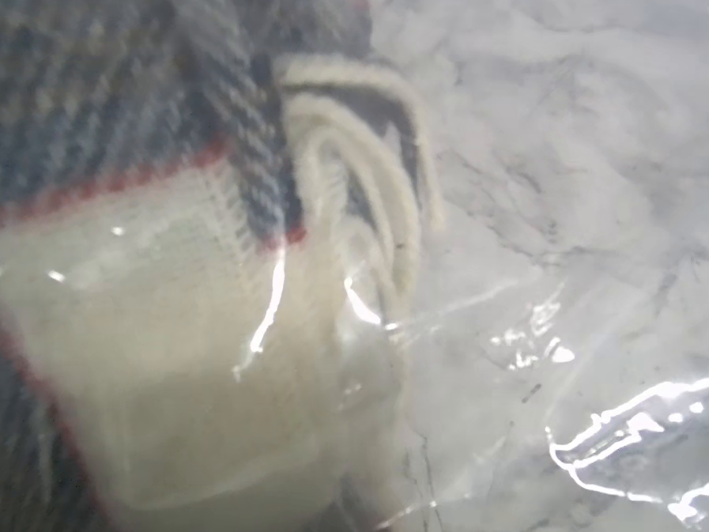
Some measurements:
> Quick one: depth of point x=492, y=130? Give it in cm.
18.6cm
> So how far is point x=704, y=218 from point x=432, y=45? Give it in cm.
11.0cm
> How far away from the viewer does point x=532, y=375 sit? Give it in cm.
16.2cm
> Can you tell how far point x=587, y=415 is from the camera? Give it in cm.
16.4cm
